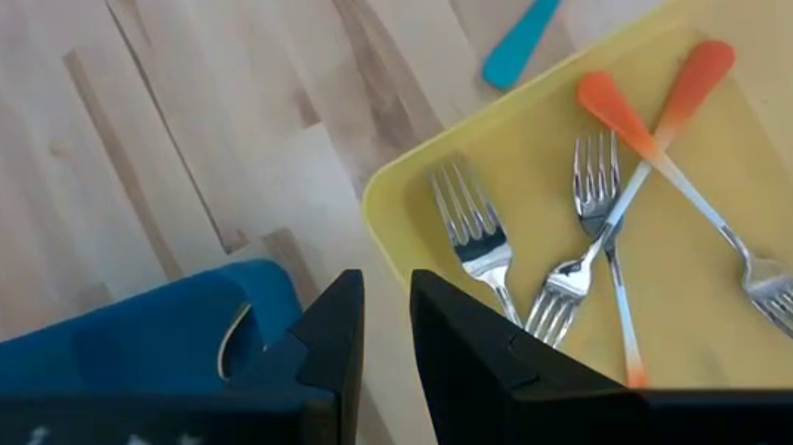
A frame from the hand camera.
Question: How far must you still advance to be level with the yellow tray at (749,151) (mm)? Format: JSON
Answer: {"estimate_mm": 127}

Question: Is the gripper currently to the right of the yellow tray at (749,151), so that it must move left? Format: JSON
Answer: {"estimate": false}

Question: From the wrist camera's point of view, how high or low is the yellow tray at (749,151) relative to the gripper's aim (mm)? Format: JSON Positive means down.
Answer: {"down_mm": -4}

